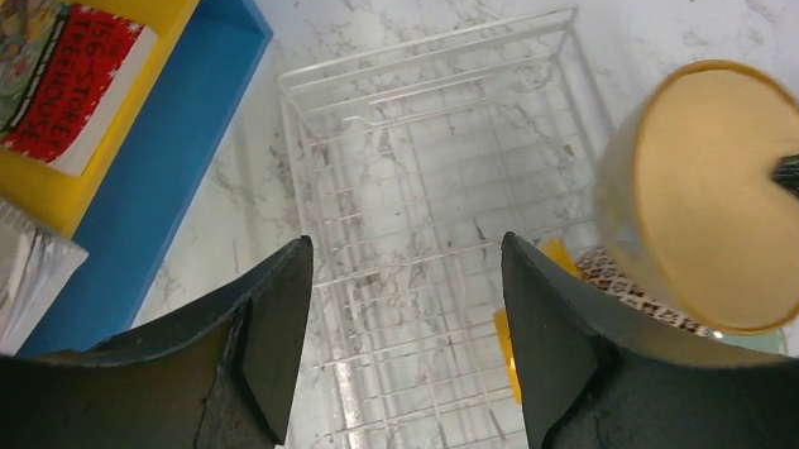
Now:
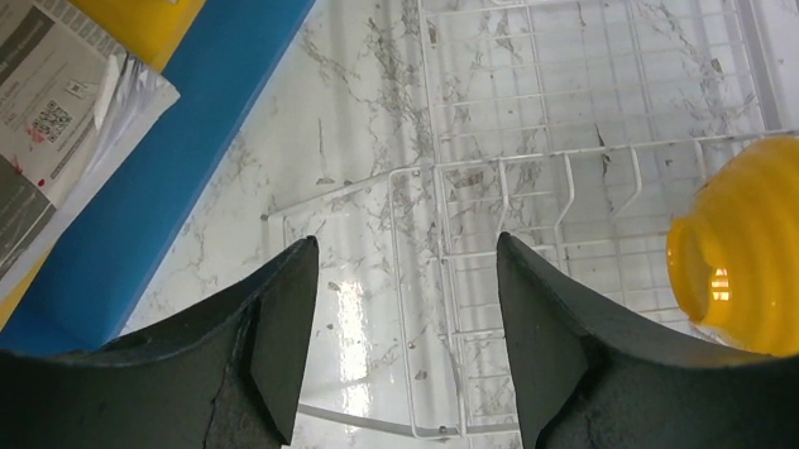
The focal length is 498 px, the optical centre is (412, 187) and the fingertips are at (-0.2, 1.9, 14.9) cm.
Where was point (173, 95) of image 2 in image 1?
[82, 255]
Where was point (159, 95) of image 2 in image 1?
[68, 259]
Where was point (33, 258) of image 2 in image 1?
out of view
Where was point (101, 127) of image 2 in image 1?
[15, 296]
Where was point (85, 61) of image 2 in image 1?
[2, 239]
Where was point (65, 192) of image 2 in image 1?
out of view
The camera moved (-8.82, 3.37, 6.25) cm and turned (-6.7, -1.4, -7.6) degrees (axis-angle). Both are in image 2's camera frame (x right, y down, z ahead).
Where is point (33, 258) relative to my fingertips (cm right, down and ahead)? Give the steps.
Same point in image 1: out of view, so can't triangulate
Estimated depth ≈ 29.4 cm
Right of the camera ≈ -22.7 cm
Down from the camera ≈ 4.3 cm
From the fingertips = (right, down, depth) − fingertips = (-22.7, 4.3, 29.4) − (-0.2, 1.9, 14.9) = (-22.5, 2.4, 14.5) cm
Is that point where the fingertips would close? no
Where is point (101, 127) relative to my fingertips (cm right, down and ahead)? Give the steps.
Same point in image 1: (15, 296)
Lens distortion: small
With the camera's turn undone = (15, 296) rotated by (6.7, 1.4, 7.6) degrees = (32, 184)
Disparity in x = 32 − 101 = -69 px
Pixels from centre = 32 − 412 = -380 px
Depth = (focal length × move right − pixels from centre × move ahead) ÷ disparity = (498 × (-8.82) − (-380) × 6.25) ÷ (-69) = (-4392.36 − (-2375)) ÷ (-69) = -2017.36 ÷ (-69) = 29.2 cm
Right of the camera ≈ -18.5 cm
Down from the camera ≈ -3.6 cm
From the fingertips = (right, down, depth) − fingertips = (-18.5, -3.6, 29.2) − (-0.2, 1.9, 14.9) = (-18.3, -5.5, 14.3) cm
Is that point where the fingertips would close? no
